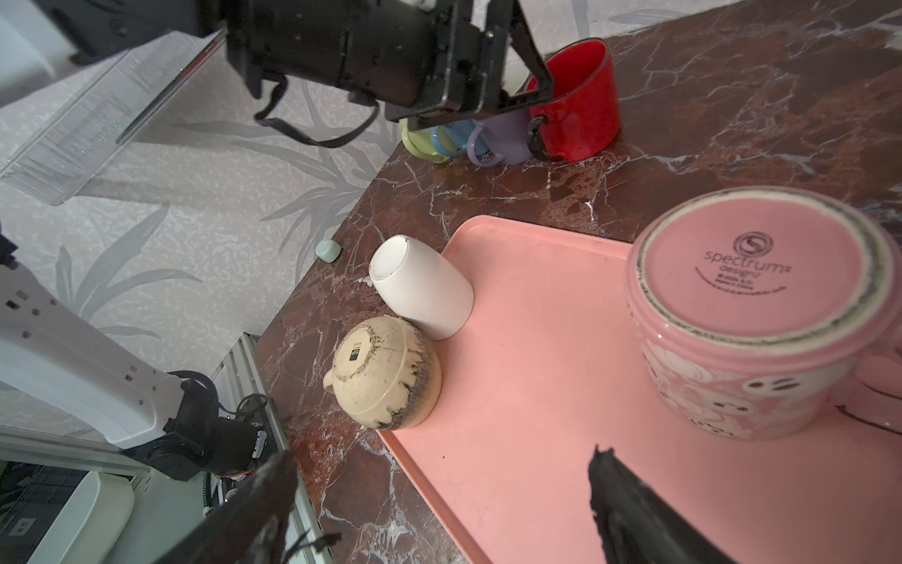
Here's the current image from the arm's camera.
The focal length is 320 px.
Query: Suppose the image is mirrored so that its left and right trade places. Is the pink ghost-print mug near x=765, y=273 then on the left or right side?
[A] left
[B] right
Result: [A]
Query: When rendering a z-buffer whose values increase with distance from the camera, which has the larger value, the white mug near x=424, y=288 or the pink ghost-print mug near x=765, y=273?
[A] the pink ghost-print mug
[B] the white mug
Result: [B]
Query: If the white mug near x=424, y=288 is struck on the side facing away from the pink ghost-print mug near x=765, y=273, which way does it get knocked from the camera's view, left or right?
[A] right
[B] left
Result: [A]
